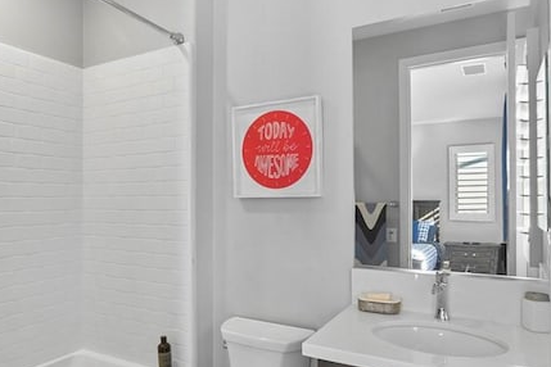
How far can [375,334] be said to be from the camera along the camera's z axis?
159cm

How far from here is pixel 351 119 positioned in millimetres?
1916

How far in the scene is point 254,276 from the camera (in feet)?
6.86

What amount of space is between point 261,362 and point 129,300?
2.85ft

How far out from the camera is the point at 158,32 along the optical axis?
7.20 feet

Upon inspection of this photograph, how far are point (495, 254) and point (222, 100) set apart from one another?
1.41m

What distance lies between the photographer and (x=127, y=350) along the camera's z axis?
225 centimetres

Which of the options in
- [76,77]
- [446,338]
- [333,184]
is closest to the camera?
[446,338]

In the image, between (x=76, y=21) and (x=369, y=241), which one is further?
(x=76, y=21)

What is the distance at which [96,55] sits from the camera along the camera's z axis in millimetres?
2464

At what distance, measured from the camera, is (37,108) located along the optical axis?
7.32 feet

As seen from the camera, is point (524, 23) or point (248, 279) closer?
point (524, 23)

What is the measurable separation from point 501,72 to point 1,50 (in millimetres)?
2237

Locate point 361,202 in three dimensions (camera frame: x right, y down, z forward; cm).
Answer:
(37, 8, 188)

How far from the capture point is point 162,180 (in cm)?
218

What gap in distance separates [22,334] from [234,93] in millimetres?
1631

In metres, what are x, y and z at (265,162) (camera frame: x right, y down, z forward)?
(-0.05, -0.10, 2.07)

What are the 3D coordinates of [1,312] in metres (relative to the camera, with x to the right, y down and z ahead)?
(-1.34, 0.63, 2.00)

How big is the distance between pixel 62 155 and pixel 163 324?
3.57 ft

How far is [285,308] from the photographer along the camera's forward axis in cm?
200

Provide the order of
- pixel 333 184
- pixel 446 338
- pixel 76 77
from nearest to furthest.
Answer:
pixel 446 338 < pixel 333 184 < pixel 76 77

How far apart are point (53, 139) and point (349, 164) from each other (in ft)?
5.22

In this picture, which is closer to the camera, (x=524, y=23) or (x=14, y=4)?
(x=524, y=23)
